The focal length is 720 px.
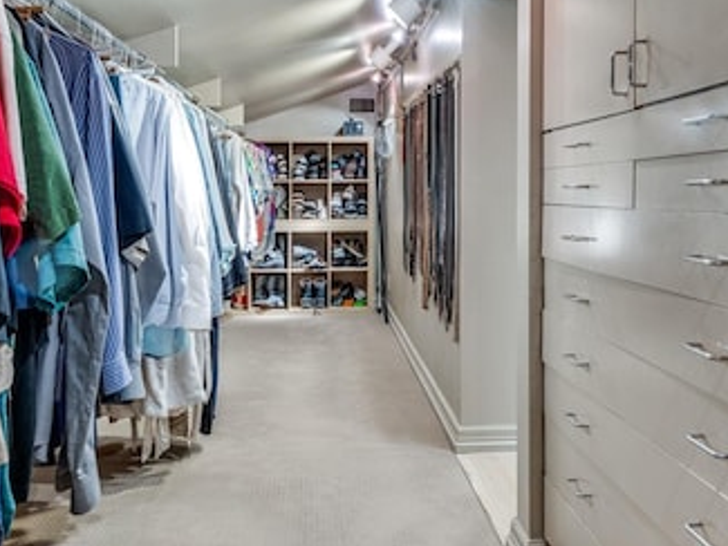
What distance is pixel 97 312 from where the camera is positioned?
1719mm

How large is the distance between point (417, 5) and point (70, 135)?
8.65ft

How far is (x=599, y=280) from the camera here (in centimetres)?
173

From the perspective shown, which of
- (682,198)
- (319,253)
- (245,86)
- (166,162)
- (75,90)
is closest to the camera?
(682,198)

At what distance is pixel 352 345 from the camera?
230 inches

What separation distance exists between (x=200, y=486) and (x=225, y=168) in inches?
65.2

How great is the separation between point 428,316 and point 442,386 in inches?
25.3

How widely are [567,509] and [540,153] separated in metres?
1.03

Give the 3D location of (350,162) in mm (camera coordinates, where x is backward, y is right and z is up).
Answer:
(-8019, -135, 1249)

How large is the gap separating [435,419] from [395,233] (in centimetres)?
296

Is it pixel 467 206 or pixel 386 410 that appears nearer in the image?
pixel 467 206

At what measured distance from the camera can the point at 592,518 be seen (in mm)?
1800

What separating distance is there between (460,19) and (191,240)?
174 centimetres

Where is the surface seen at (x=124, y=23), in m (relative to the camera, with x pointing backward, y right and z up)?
(-2.92, -0.96, 1.01)

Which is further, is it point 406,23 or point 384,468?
point 406,23

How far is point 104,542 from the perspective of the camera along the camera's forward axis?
98.0 inches

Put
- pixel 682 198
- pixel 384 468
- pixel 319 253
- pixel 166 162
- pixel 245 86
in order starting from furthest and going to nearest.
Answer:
1. pixel 319 253
2. pixel 245 86
3. pixel 384 468
4. pixel 166 162
5. pixel 682 198

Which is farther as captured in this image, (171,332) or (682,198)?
(171,332)

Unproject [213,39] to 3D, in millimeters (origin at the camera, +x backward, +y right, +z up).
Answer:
(-3575, -737, 1166)

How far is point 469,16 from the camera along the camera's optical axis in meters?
3.20

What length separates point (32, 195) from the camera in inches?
53.2

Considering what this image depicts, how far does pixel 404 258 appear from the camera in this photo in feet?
19.3

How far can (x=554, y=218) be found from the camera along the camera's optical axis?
2.06 m
